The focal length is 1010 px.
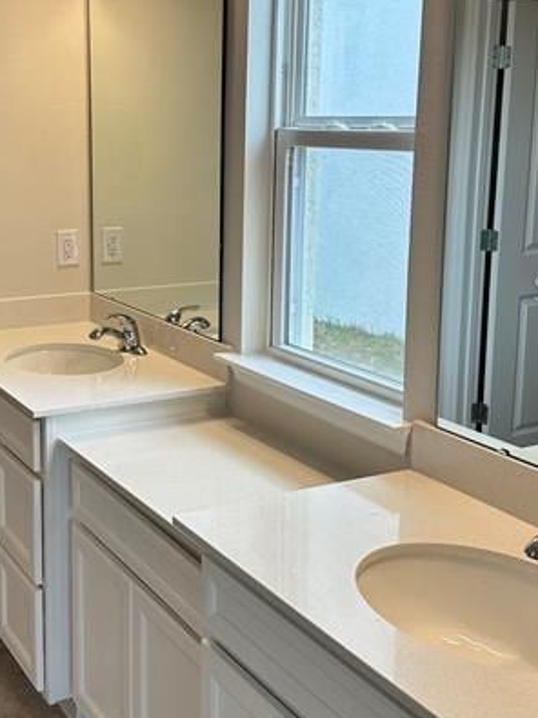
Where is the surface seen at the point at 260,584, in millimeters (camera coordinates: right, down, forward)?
(-15, 335, 1543)

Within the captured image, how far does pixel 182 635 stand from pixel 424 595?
1.63 feet

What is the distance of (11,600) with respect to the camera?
2.72m

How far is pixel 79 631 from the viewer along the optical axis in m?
2.44

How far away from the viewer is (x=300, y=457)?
2.35 m

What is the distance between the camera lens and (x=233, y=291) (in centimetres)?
259

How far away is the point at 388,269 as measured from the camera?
2204 millimetres

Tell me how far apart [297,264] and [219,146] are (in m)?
0.37

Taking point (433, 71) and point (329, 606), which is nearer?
point (329, 606)

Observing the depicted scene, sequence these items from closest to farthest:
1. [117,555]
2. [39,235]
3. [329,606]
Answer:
[329,606] → [117,555] → [39,235]

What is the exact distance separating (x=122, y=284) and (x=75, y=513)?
994mm

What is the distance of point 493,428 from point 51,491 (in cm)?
110

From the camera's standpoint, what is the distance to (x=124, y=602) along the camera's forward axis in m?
2.18

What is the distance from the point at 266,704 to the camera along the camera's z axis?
62.5 inches

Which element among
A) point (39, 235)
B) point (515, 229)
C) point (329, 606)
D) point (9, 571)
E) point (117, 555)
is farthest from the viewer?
point (39, 235)

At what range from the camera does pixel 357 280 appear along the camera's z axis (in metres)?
2.31

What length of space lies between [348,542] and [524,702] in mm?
472

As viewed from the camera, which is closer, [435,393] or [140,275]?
[435,393]

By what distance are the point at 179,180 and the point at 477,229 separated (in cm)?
115

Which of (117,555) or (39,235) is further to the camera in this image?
(39,235)

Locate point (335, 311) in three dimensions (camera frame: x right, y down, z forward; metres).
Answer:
(0.15, -0.11, 2.39)

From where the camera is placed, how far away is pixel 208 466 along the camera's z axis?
226 cm

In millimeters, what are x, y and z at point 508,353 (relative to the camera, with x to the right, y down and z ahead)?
(413, -12, 1820)
